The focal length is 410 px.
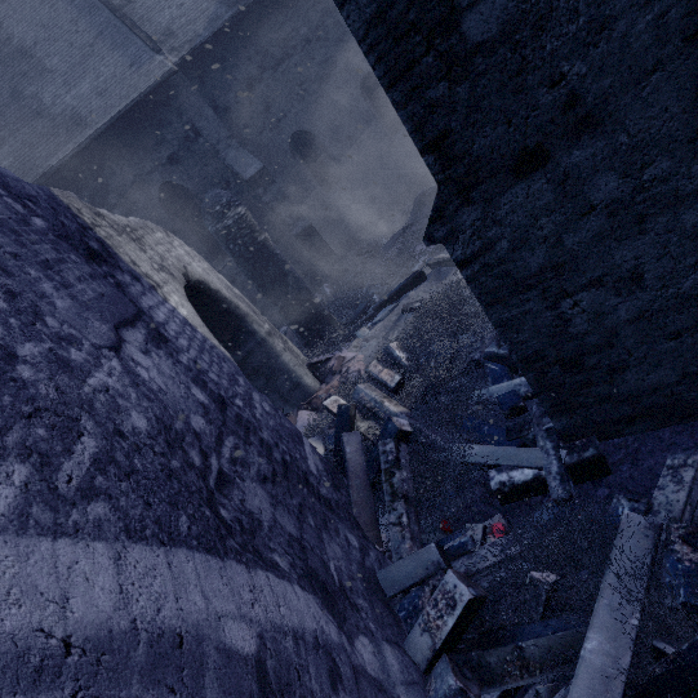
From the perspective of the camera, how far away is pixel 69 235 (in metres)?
2.84

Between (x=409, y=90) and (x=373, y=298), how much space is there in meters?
7.05

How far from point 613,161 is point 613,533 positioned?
2.14 m

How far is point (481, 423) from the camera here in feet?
13.4

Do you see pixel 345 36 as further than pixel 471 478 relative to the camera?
Yes

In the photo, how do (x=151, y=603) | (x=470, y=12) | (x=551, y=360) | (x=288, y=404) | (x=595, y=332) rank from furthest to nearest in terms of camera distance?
1. (x=288, y=404)
2. (x=551, y=360)
3. (x=595, y=332)
4. (x=470, y=12)
5. (x=151, y=603)

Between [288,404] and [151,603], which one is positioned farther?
[288,404]

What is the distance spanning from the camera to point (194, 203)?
12.3 meters

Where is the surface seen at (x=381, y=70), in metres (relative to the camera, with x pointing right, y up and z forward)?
(0.17, 1.46, 2.21)

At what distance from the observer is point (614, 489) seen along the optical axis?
295 cm

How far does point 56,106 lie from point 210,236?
5.03 m

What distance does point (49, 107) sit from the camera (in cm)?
1125

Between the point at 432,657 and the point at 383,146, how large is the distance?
1390 cm

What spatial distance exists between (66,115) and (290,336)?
8490mm

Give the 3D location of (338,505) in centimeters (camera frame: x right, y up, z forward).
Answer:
(-9, -140, 365)

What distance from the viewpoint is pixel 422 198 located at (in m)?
11.4

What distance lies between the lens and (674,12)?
1847 mm

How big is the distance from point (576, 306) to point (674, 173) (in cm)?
85

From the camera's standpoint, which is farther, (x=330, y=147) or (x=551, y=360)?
(x=330, y=147)

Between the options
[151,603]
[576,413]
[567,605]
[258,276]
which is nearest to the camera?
[151,603]

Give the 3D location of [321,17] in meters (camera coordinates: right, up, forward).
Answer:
(-0.79, 9.63, 12.24)

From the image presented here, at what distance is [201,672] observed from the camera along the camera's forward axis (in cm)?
116

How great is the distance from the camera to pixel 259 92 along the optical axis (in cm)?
1218
